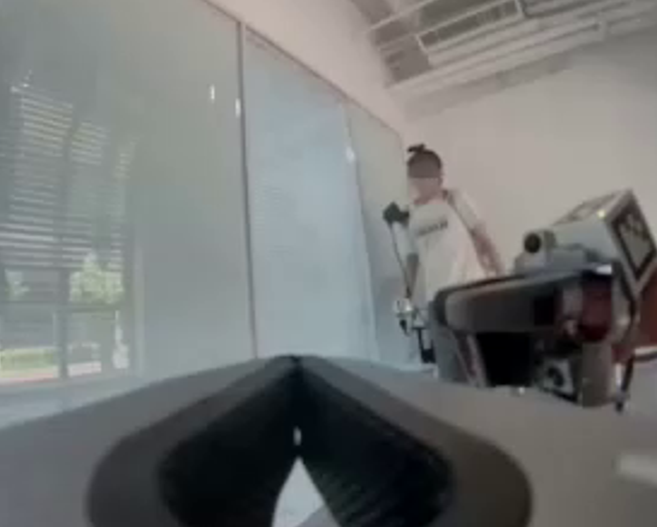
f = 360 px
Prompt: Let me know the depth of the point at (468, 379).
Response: 252 mm

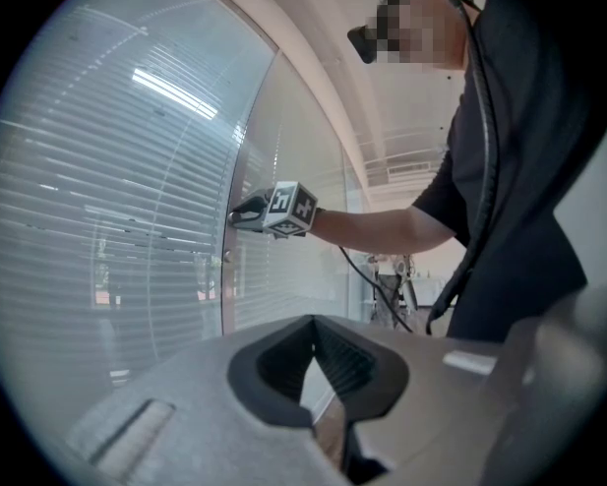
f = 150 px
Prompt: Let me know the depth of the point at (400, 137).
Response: 2145 mm

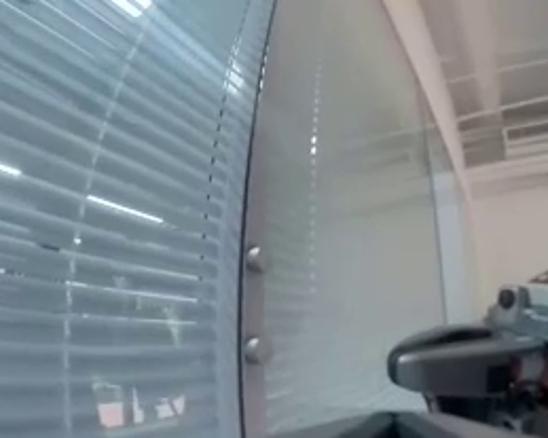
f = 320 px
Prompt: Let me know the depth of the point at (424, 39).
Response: 1959 mm

